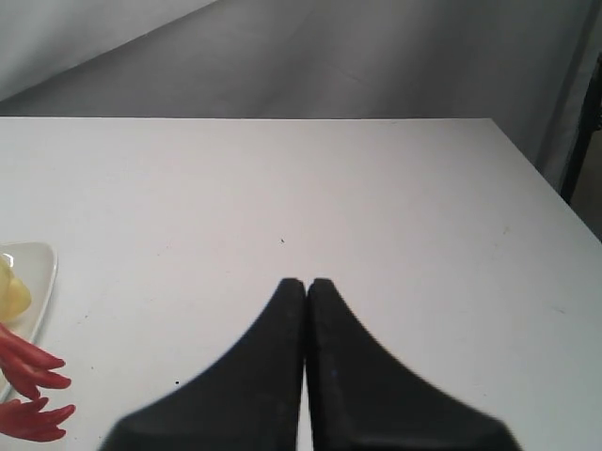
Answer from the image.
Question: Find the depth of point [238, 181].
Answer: about 52.6 centimetres

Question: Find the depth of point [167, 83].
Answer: about 82.0 centimetres

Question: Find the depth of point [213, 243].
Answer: about 43.1 centimetres

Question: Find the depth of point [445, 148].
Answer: about 60.1 centimetres

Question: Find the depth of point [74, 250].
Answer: about 42.1 centimetres

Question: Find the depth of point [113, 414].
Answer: about 29.0 centimetres

